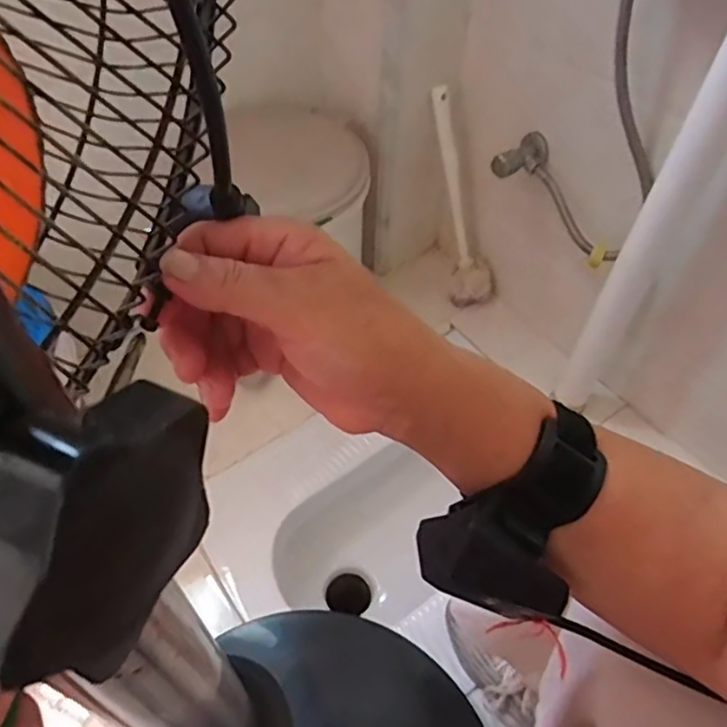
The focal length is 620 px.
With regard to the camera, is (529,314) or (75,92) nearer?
(75,92)

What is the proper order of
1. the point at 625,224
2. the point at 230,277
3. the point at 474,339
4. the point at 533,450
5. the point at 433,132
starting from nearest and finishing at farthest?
the point at 230,277
the point at 533,450
the point at 625,224
the point at 433,132
the point at 474,339

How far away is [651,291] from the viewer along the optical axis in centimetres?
83.9

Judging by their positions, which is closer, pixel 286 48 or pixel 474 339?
pixel 286 48

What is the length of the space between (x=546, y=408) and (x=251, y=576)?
2.149ft

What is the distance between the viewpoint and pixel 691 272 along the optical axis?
0.783m

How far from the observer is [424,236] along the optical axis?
3.556 ft

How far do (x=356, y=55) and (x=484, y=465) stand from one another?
0.756 metres

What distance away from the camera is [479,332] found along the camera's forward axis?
3.491ft

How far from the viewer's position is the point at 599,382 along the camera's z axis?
995 millimetres

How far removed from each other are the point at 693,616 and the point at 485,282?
82.9 cm

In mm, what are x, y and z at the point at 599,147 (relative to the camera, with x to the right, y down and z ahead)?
(296, -271, 790)

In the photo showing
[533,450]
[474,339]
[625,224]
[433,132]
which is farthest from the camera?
[474,339]

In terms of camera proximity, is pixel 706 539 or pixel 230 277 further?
pixel 706 539

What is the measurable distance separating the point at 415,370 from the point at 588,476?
0.321 ft

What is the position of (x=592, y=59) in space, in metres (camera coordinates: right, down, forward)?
(0.265, -0.352, 0.727)

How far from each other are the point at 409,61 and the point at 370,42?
5.8 centimetres

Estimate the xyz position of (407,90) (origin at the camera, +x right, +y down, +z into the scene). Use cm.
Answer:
(6.2, -38.6, 87.8)

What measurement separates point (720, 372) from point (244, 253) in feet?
2.558

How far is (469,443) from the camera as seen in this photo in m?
0.270

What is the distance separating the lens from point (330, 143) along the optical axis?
0.838 meters

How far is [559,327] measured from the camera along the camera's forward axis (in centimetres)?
103.4

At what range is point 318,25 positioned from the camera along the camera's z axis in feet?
2.810
